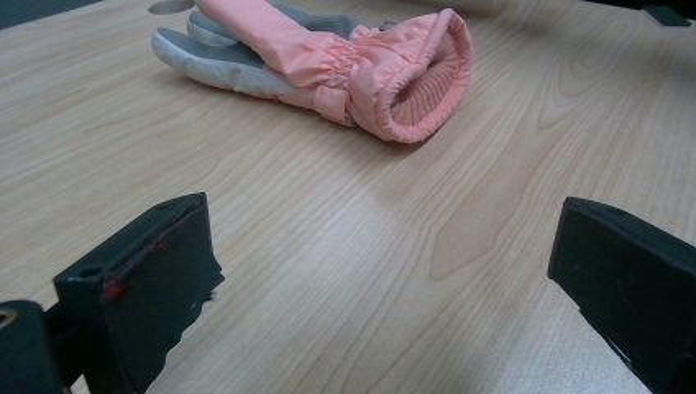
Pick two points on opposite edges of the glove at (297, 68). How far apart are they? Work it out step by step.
Real size ≈ 20.6 cm
Opposite edges: (168, 62), (468, 78)
Size in pixels = √((468 - 168)² + (78 - 62)²) = 300 px
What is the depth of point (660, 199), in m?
0.171
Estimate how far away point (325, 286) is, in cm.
14.4
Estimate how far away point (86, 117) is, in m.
0.236
